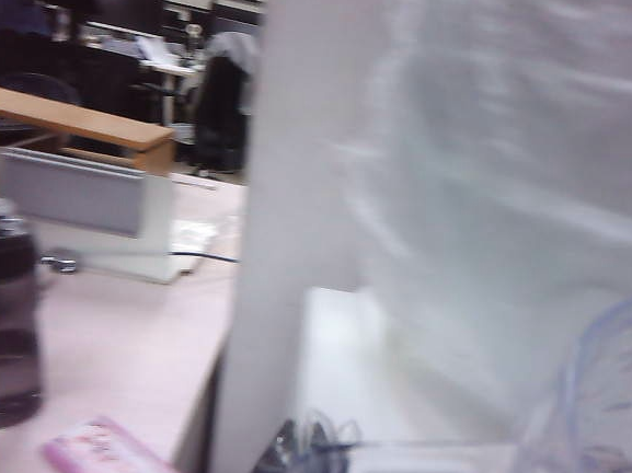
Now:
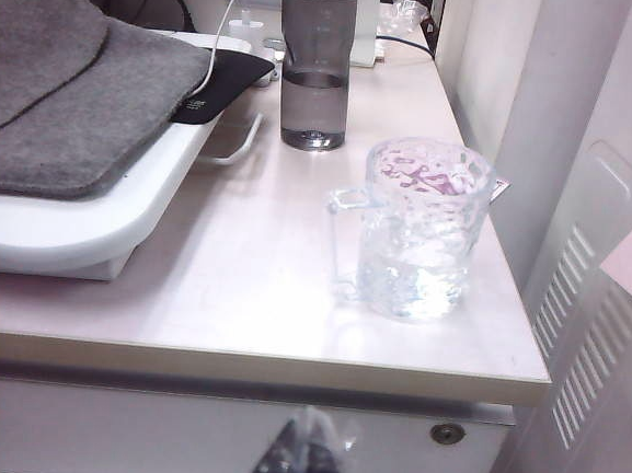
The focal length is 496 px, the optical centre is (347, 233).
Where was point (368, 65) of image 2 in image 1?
[163, 281]
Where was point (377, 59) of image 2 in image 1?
[182, 272]
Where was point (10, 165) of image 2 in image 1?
out of view
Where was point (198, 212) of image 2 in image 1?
out of view
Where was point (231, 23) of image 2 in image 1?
out of view
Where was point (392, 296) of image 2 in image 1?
out of view
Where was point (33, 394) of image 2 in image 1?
out of view
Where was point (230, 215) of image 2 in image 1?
out of view
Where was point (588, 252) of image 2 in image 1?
out of view
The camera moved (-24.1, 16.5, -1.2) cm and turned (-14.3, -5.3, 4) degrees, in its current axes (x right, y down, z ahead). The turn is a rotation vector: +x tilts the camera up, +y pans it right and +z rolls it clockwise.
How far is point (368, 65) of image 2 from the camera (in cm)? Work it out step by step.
In image 1: (163, 281)
Lens distortion: small
Without the rotation = (163, 281) rotated by (14.3, 5.3, -4) degrees = (213, 168)
Disparity in x = 213 - 368 = -155 px
Pixels from centre = 213 - 347 = -134 px
Depth = (focal length × move right - pixels from centre × move ahead) / disparity = (496 × (-24.1) - (-134) × (-1.2)) / (-155) = (-11953.6 - 160.8) / (-155) = -12114.4 / (-155) = 78.2 cm
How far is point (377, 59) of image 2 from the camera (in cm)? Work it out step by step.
In image 1: (182, 272)
Lens distortion: small
Without the rotation = (182, 272) rotated by (14.3, 5.3, -4) degrees = (229, 158)
Disparity in x = 229 - 377 = -148 px
Pixels from centre = 229 - 347 = -118 px
Depth = (focal length × move right - pixels from centre × move ahead) / disparity = (496 × (-24.1) - (-118) × (-1.2)) / (-148) = (-11953.6 - 141.6) / (-148) = -12095.2 / (-148) = 81.7 cm
